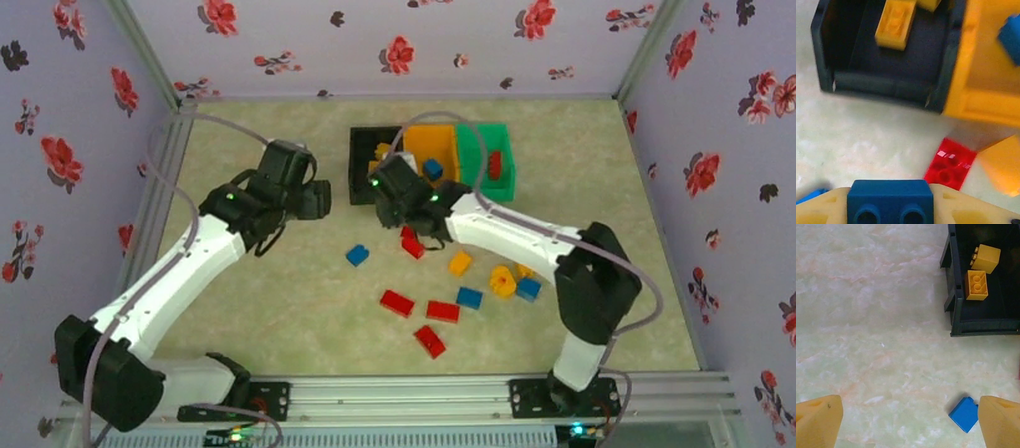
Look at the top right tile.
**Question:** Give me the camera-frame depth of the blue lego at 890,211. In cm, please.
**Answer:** Around 7.7 cm.

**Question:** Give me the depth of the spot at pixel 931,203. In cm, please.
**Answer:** Around 7.7 cm.

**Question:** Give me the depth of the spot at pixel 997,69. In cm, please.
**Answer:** Around 24.3 cm.

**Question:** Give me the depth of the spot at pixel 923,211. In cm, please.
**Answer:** Around 7.7 cm.

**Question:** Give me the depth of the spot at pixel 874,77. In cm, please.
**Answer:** Around 20.0 cm.

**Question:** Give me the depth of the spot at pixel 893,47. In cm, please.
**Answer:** Around 25.3 cm.

